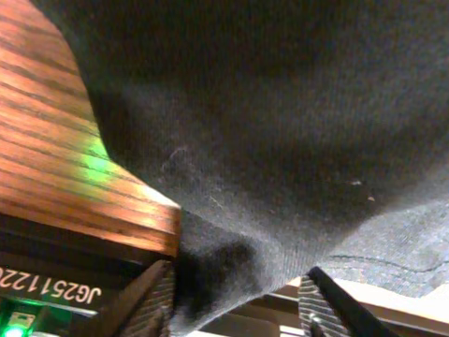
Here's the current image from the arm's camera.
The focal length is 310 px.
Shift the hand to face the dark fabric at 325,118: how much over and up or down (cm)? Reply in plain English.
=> Adjust 1.8 centimetres right and 5.5 centimetres up.
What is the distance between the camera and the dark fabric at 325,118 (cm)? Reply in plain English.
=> Somewhere near 6.0 centimetres.
